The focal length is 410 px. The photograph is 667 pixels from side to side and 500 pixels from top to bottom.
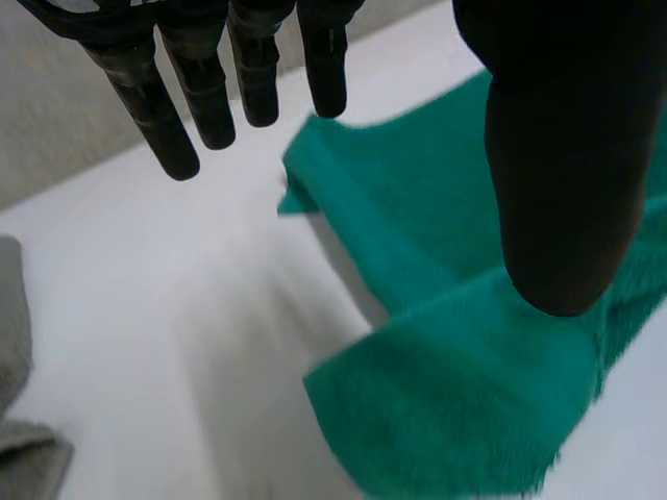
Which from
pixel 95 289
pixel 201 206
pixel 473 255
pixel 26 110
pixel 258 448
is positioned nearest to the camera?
pixel 258 448

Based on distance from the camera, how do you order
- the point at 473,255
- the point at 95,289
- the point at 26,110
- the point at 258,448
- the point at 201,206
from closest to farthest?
the point at 258,448
the point at 473,255
the point at 95,289
the point at 201,206
the point at 26,110

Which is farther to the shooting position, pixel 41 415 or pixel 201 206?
pixel 201 206

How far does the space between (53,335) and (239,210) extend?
0.571ft

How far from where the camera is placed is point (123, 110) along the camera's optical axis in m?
0.59

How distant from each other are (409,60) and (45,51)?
46.8 centimetres

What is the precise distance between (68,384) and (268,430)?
0.15 m

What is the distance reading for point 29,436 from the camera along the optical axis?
0.726 ft

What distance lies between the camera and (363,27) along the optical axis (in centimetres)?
70.6

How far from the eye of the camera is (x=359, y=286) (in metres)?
0.26

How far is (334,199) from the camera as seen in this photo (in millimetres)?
307

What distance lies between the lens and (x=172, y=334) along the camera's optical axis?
0.27 meters

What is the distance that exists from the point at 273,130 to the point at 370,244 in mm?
282

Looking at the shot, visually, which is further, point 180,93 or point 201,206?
point 180,93

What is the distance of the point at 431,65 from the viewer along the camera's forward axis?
512 millimetres

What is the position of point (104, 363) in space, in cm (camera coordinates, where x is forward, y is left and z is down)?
(27.1, 15.4, 7.3)

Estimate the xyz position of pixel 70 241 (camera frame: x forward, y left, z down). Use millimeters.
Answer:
(427, 278, -13)

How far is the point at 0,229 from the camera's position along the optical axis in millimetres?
516

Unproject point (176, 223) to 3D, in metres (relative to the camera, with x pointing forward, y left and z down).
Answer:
(0.387, 0.149, -0.029)

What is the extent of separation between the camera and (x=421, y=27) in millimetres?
665

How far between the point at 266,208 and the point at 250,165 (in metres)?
0.10

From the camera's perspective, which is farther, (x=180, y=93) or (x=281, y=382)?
(x=180, y=93)

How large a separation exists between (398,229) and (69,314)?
268 mm
